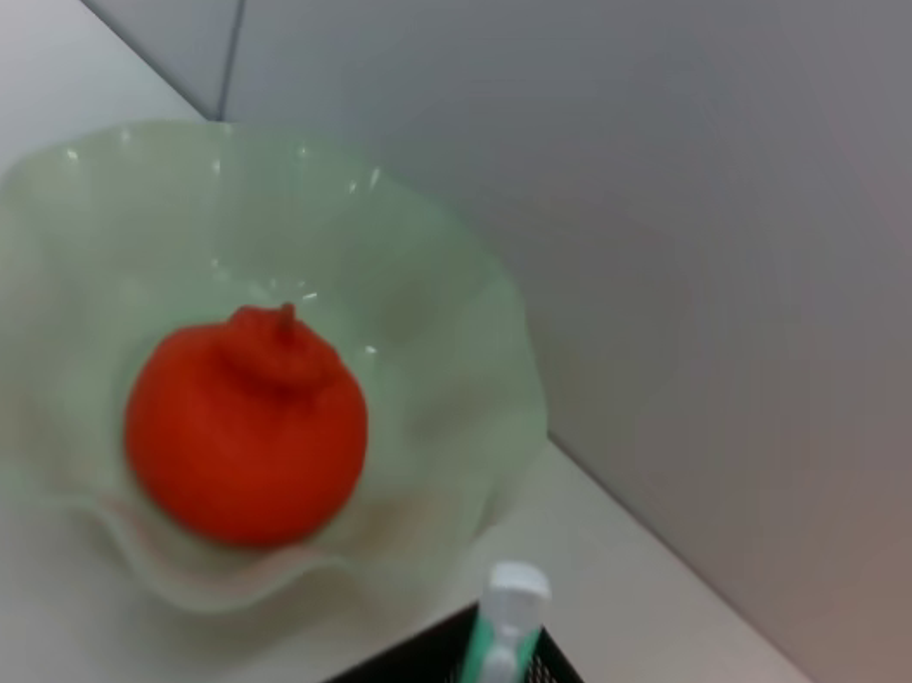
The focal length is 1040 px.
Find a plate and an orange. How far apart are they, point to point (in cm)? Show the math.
Plate: pixel (488, 358), depth ≈ 39.9 cm
Orange: pixel (246, 429), depth ≈ 34.3 cm
Difference across the image ≈ 8.9 cm
Depth difference = 39.9 − 34.3 = 5.6 cm
Total distance = √(difference across the image² + depth difference²) = √(8.9² + 5.6²) = 10.5 cm
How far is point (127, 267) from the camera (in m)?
0.421
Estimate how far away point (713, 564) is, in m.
0.413
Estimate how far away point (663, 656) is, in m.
0.390
